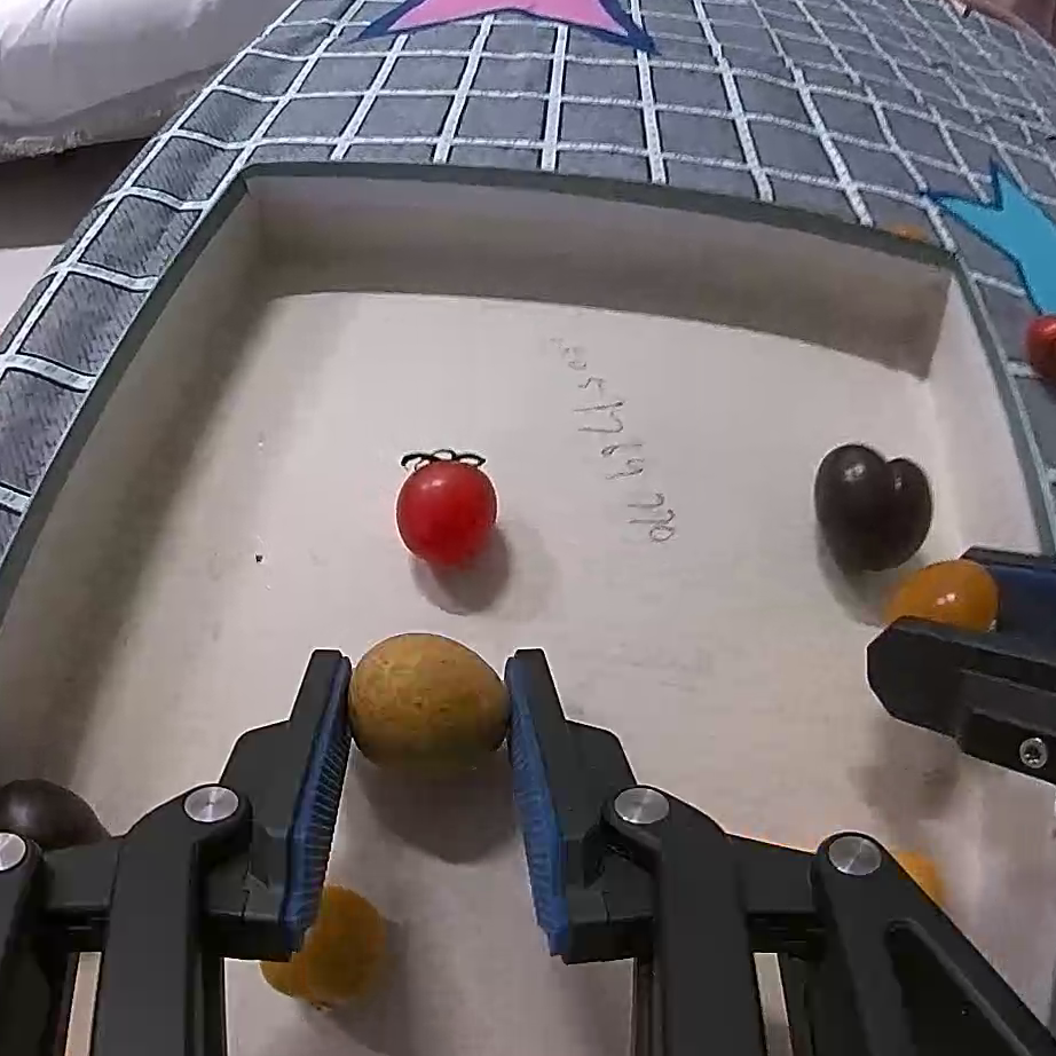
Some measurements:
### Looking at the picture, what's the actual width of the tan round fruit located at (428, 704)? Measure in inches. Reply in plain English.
Edge to edge, the tan round fruit located at (428, 704) spans 1.0 inches.

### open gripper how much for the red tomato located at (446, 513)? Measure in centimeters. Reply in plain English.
A grasp on the red tomato located at (446, 513) requires a jaw opening of about 1.9 centimeters.

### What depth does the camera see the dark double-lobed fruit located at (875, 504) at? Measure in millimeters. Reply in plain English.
In camera coordinates, the dark double-lobed fruit located at (875, 504) has a depth of 123 millimeters.

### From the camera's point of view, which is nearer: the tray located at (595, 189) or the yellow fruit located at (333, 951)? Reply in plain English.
Between the tray located at (595, 189) and the yellow fruit located at (333, 951), the one that comes first in depth is the yellow fruit.

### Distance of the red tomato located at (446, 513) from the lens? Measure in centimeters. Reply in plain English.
The red tomato located at (446, 513) has a depth from the camera of 13.5 centimeters.

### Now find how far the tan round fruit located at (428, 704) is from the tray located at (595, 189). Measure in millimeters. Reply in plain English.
Between the tray located at (595, 189) and the tan round fruit located at (428, 704), the distance is 136 millimeters.

